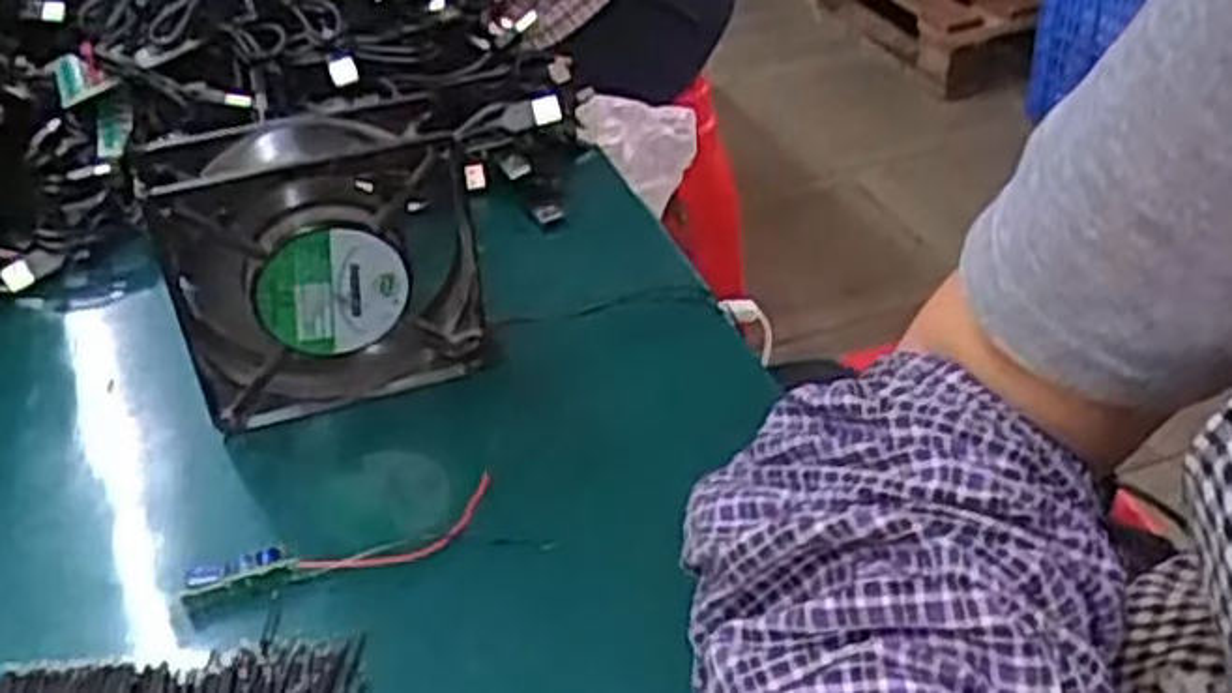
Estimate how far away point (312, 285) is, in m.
0.481
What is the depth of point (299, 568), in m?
0.449
